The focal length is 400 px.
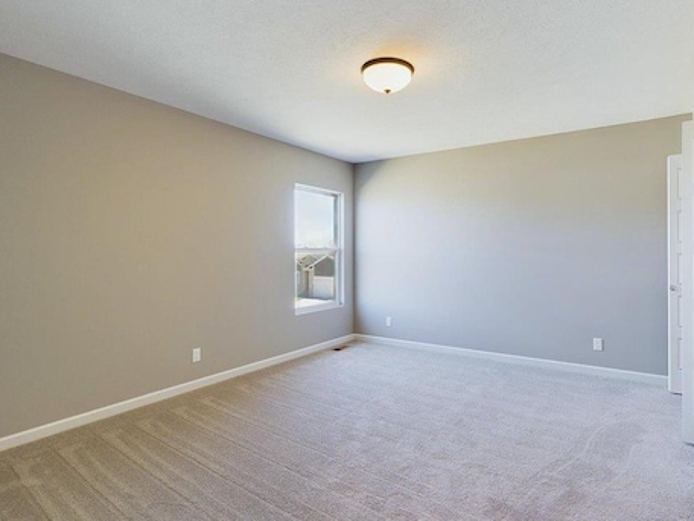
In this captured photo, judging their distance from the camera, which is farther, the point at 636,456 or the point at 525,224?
the point at 525,224

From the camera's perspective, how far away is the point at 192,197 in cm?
402

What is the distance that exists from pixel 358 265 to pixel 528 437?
12.0 ft

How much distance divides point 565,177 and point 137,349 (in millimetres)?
4596

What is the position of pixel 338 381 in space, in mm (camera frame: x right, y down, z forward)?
(-59, 1224, 4118)

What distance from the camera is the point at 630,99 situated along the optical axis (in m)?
3.25

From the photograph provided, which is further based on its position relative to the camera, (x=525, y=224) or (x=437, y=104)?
(x=525, y=224)

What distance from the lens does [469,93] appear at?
324 centimetres

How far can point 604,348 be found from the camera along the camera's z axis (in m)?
4.01

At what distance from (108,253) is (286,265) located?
6.24 ft

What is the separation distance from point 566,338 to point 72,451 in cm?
449

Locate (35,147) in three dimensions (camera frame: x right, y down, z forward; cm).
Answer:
(-219, -81, 310)

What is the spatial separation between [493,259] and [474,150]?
1.41 m

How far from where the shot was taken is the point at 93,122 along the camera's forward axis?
339 cm

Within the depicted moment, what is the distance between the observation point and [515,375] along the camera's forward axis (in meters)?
4.14

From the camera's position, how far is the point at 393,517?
2005 mm

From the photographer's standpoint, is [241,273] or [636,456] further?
[241,273]

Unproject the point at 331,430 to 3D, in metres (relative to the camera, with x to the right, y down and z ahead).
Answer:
(-0.10, 1.25, 3.01)

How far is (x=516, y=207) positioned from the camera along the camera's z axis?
4.56 m

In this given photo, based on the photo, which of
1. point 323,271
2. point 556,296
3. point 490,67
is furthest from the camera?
point 323,271

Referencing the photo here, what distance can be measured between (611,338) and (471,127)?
8.89ft

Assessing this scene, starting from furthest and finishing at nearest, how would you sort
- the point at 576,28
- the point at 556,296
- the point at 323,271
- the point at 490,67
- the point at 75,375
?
1. the point at 323,271
2. the point at 556,296
3. the point at 75,375
4. the point at 490,67
5. the point at 576,28

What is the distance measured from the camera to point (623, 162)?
3884 mm
